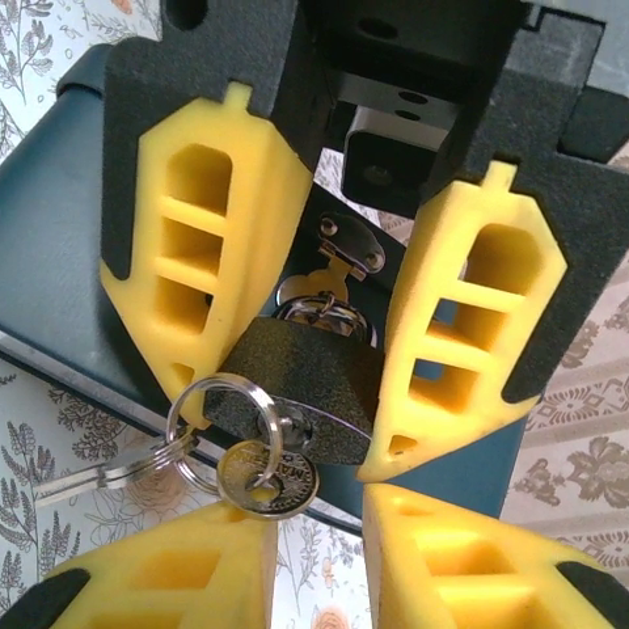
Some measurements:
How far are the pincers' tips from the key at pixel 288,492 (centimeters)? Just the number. 1.3
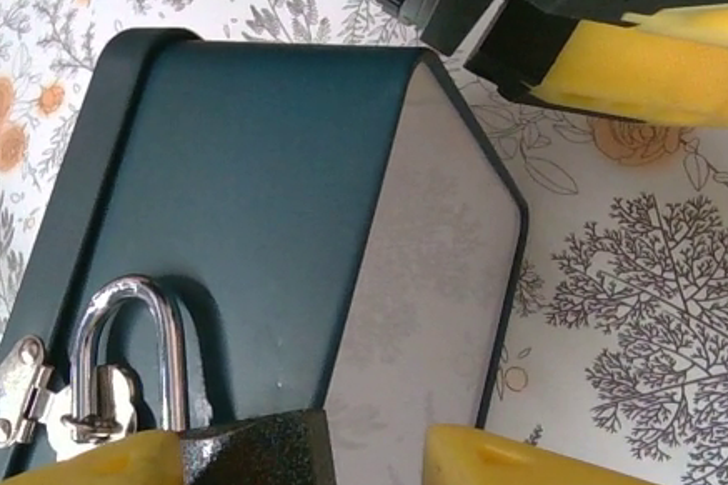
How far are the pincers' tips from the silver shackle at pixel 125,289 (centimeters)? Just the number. 4.8
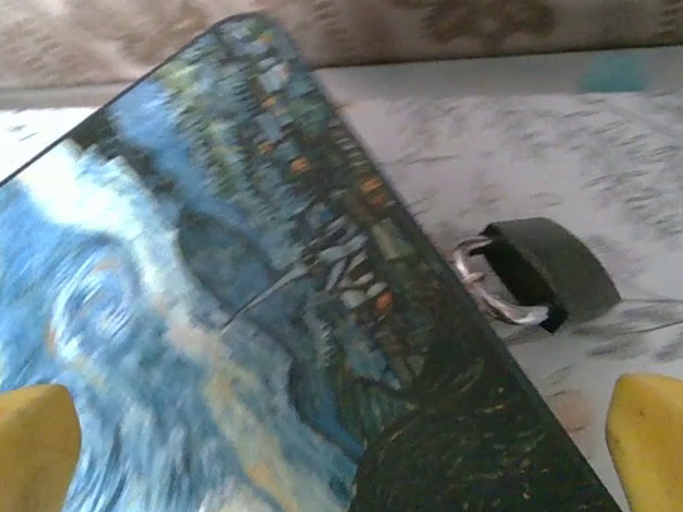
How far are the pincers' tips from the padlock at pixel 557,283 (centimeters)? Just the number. 8.2
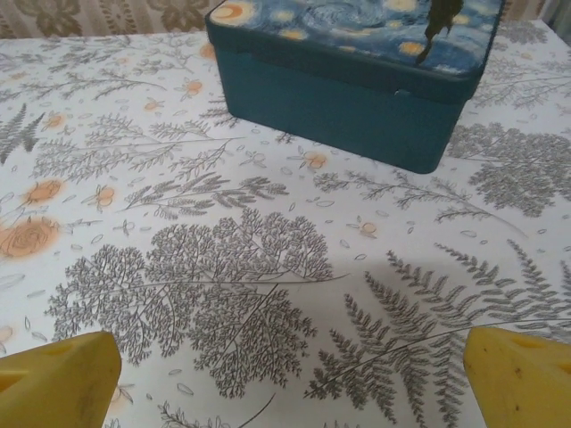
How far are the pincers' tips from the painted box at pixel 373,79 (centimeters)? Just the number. 16.3
